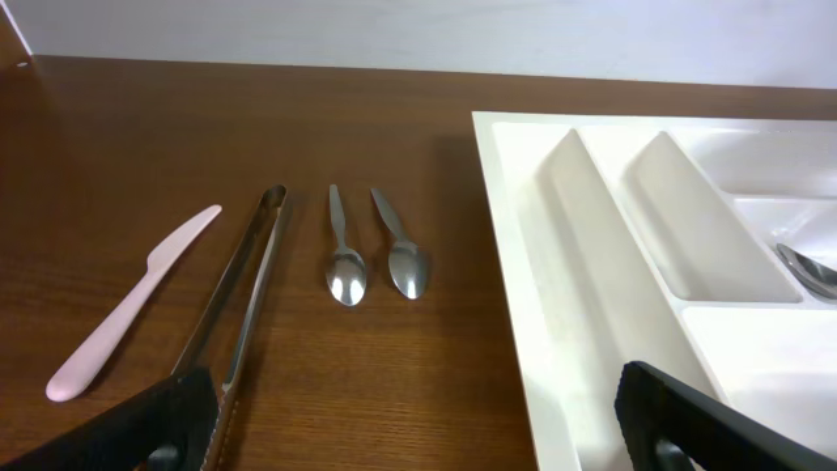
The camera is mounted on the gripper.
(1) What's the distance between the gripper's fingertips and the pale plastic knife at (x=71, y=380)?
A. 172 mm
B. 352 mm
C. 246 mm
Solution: C. 246 mm
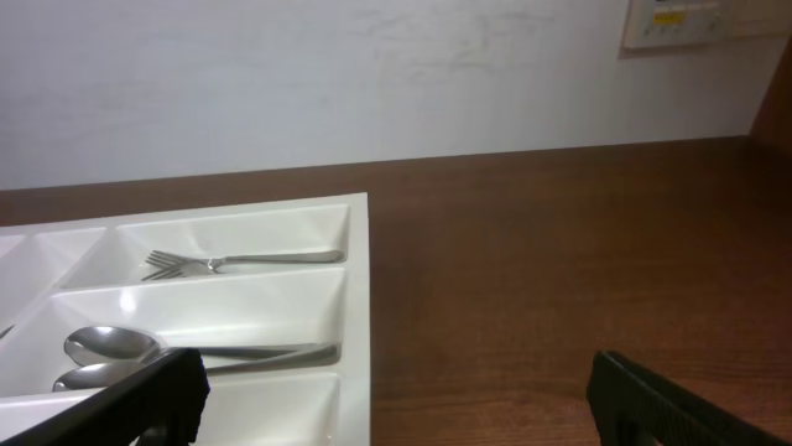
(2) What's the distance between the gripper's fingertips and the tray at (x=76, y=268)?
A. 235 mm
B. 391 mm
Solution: B. 391 mm
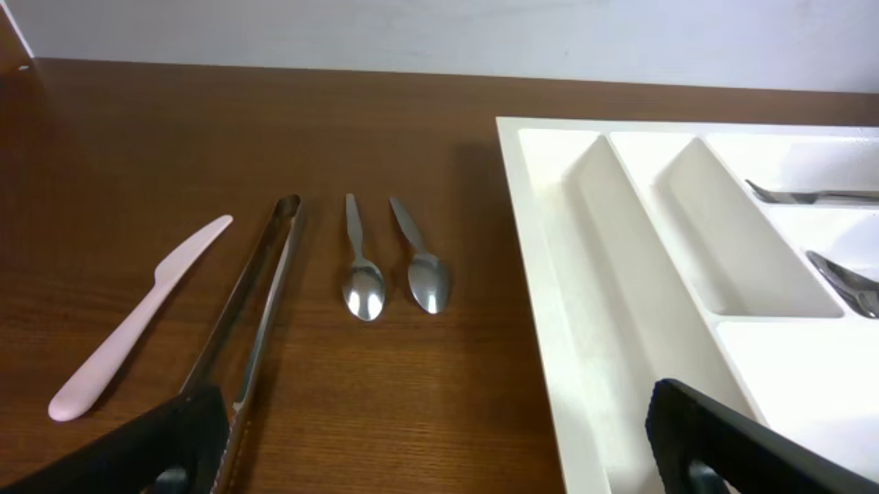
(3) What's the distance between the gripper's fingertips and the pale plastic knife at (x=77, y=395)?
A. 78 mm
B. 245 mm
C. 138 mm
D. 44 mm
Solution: B. 245 mm
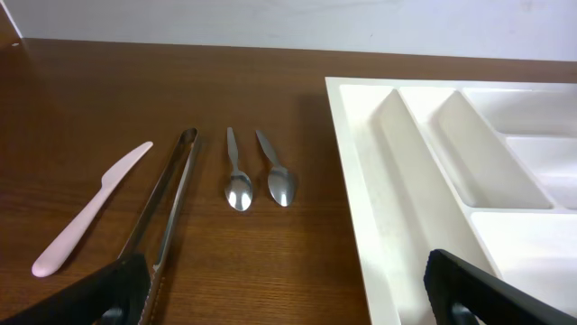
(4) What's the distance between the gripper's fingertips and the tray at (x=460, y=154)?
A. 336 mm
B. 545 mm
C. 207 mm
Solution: A. 336 mm
